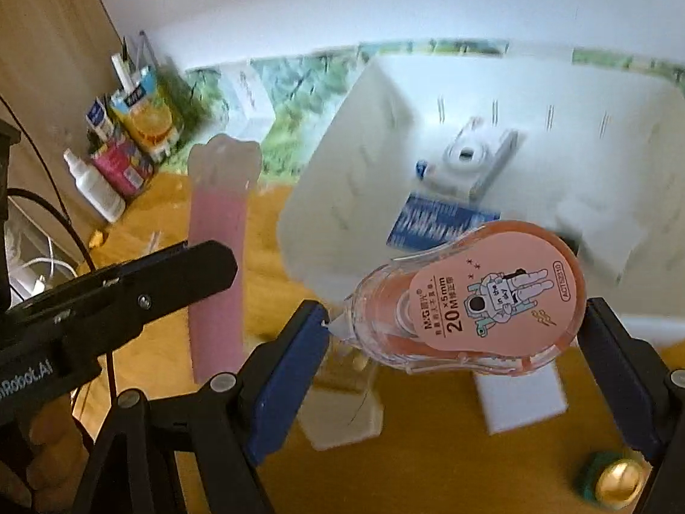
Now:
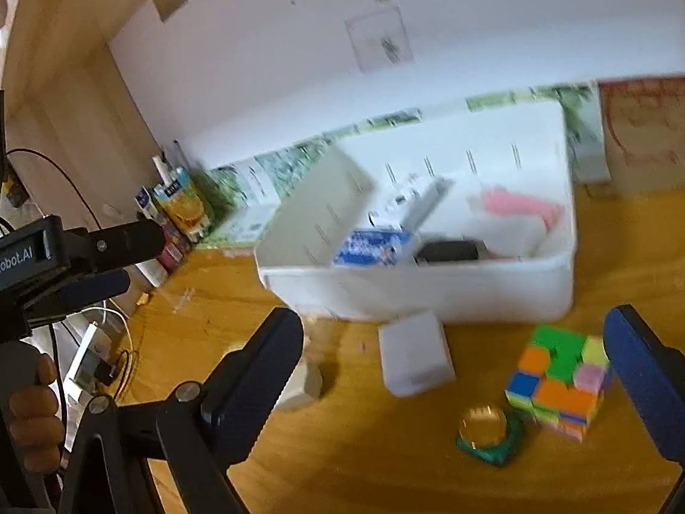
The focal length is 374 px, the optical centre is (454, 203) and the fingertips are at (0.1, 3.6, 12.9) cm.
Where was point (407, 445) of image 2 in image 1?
[504, 486]
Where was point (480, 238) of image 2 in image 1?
[577, 232]
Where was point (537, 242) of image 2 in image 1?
[638, 252]
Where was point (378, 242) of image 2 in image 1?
[447, 219]
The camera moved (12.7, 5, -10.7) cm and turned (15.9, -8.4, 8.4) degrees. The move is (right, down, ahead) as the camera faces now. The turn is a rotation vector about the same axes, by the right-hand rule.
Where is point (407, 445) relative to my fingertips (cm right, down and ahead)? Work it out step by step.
Same point in image 1: (504, 486)
Lens distortion: too large to triangulate
Depth by eye: about 23.8 cm
Right of the camera: about -3.6 cm
Down from the camera: about 18.3 cm
From the fingertips = (right, down, depth) - fingertips = (-3.6, 18.3, 23.8) - (0.1, 3.6, 12.9) = (-3.7, 14.7, 10.9) cm
Between the fingers? no
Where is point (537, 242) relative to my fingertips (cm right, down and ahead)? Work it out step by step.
Same point in image 1: (638, 252)
Lens distortion: too large to triangulate
Depth by eye: about 34.1 cm
Right of the camera: about 7.7 cm
Down from the camera: about 3.7 cm
From the fingertips = (right, down, depth) - fingertips = (7.7, 3.7, 34.1) - (0.1, 3.6, 12.9) = (7.6, 0.1, 21.2) cm
Between the fingers? no
